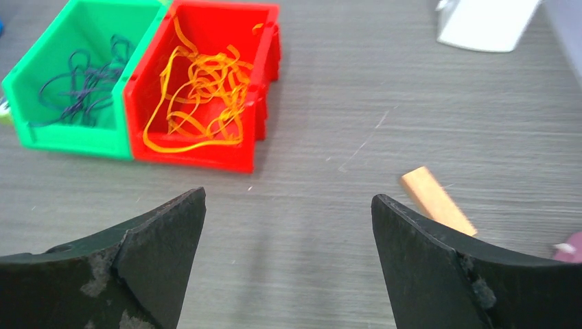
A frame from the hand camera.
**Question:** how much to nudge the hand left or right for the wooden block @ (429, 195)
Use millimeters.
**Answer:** right: 129mm

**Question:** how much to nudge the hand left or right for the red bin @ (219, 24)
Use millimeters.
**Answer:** left: 81mm

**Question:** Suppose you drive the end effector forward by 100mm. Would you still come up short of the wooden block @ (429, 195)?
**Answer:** no

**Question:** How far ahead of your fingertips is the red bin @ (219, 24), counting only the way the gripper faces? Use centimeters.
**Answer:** 25.5cm

